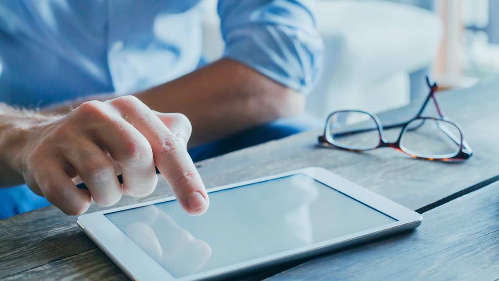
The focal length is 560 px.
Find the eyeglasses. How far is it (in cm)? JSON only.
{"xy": [410, 135], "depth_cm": 53.6}
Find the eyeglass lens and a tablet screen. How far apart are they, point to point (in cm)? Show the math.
Eyeglass lens: at (431, 138), depth ~ 52.9 cm
Tablet screen: at (245, 223), depth ~ 36.5 cm
Gap across the image ~ 18.2 cm
Depth gap = 52.9 - 36.5 = 16.4 cm
Straight-line distance = sqrt(gap across the image**2 + depth gap**2) = sqrt(18.2**2 + 16.4**2) = 24.5 cm
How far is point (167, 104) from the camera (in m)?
0.590
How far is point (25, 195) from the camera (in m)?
0.604
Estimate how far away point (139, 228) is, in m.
0.363
